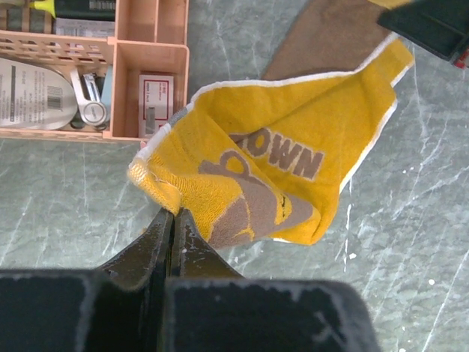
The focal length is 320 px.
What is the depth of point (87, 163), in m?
0.363
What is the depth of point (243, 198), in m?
0.187
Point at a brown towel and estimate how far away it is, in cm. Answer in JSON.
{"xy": [336, 34], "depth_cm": 36.6}
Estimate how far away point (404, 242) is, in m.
0.398
